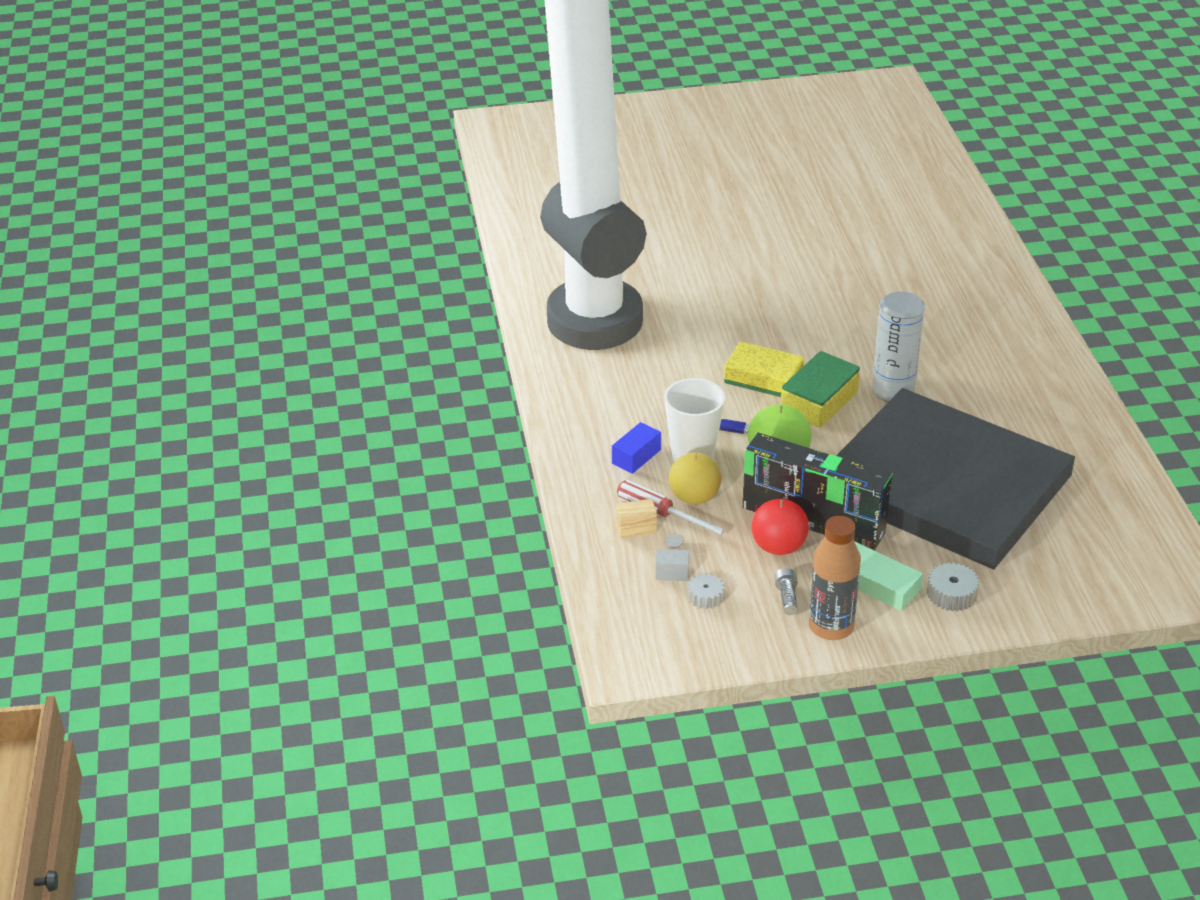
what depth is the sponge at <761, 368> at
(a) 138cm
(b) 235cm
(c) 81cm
b
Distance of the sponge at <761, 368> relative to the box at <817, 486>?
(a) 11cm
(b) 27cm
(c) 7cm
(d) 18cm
b
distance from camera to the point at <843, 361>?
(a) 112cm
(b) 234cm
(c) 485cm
b
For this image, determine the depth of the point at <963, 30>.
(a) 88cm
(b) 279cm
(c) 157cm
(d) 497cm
d
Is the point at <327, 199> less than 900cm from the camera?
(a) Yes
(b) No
a
